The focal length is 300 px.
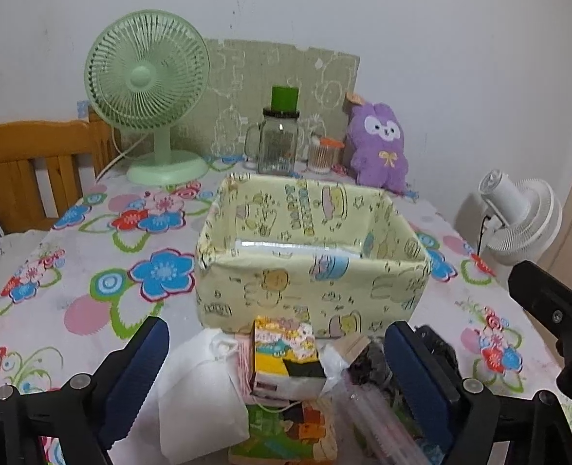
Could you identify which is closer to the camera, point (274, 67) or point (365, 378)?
point (365, 378)

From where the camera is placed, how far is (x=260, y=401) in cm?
18.4

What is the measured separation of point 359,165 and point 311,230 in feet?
1.03

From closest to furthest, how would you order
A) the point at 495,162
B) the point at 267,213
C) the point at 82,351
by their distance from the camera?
the point at 82,351 → the point at 267,213 → the point at 495,162

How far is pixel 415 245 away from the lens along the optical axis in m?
0.26

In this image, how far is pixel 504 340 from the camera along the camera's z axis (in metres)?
0.28

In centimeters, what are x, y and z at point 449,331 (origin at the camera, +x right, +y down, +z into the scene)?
(18.8, 11.2, 29.3)

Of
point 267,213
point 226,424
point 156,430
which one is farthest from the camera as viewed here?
point 267,213

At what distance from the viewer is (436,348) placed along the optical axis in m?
0.23

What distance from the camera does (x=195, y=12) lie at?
0.51 metres

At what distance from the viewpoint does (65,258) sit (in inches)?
12.46

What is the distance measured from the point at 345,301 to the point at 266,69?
56.7cm

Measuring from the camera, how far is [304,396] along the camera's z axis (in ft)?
0.61

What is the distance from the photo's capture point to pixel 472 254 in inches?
17.51

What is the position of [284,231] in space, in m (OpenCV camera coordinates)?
(-0.002, -0.001, 0.371)

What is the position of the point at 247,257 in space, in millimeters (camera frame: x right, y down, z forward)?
(-27, 18, 212)

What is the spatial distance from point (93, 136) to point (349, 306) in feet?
2.21

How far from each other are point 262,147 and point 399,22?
0.48m

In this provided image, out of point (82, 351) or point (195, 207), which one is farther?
point (195, 207)

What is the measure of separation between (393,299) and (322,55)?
58.2cm

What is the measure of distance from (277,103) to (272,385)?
1.617 feet

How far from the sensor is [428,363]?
8.0 cm

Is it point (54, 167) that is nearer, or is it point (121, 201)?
point (121, 201)
